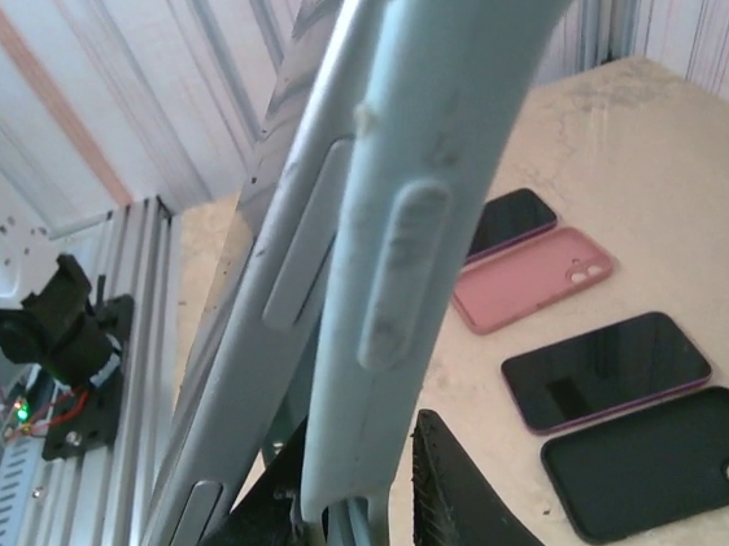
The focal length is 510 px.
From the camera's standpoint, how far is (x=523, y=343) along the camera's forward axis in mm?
448

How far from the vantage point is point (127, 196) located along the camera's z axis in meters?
0.777

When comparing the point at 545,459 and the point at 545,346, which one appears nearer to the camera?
the point at 545,459

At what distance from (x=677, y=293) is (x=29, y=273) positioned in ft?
1.850

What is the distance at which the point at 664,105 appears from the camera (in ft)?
2.075

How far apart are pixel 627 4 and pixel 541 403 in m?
0.615

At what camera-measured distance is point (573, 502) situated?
13.76 inches

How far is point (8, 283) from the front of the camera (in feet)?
1.376

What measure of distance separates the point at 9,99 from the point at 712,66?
2.899 ft

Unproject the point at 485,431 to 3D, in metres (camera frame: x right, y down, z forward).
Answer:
(0.095, 0.124, 0.402)

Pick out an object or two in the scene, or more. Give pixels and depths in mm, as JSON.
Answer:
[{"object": "pink case", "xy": [535, 279], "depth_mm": 487}, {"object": "dark case", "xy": [664, 461], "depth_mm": 352}]

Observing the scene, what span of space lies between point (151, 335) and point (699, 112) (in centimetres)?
69.9

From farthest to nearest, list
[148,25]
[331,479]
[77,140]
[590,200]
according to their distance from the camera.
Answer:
[77,140]
[148,25]
[590,200]
[331,479]

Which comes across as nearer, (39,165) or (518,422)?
(518,422)

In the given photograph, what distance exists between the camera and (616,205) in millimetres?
535

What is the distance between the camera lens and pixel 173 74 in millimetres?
674

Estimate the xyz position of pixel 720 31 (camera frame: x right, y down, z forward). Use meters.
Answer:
(0.416, -0.282, 0.583)

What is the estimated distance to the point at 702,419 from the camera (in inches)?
14.30
